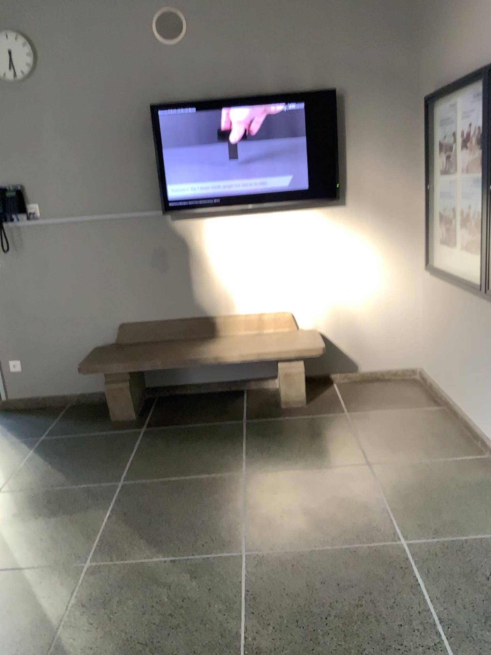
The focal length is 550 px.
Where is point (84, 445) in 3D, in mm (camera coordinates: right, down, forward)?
(-1046, 771, 3547)

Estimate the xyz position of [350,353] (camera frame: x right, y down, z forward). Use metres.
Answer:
(0.80, 0.21, 4.25)

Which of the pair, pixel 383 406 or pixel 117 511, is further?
pixel 383 406

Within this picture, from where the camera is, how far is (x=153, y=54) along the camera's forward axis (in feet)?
12.2

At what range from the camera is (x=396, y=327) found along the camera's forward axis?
4.20 meters

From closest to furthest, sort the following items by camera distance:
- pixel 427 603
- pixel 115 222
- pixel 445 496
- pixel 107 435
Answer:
pixel 427 603, pixel 445 496, pixel 107 435, pixel 115 222

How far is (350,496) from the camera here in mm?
2715

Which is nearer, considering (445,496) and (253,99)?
(445,496)

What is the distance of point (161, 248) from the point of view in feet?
13.3

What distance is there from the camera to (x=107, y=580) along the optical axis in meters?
2.28

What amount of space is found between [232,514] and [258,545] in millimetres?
273

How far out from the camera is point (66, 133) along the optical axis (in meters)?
3.85

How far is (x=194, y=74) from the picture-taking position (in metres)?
3.75

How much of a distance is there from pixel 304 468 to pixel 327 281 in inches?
62.0

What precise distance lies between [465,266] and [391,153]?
1.11m

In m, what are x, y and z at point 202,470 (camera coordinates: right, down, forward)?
(-0.25, 0.82, 3.10)

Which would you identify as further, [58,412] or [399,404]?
[58,412]

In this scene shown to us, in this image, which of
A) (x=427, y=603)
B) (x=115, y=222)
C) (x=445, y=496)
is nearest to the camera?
(x=427, y=603)

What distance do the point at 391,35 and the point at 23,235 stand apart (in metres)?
2.93

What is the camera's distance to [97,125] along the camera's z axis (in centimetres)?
383

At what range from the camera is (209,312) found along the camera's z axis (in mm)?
4168

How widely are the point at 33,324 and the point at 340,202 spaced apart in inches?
97.5

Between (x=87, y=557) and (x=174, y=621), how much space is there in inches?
23.1
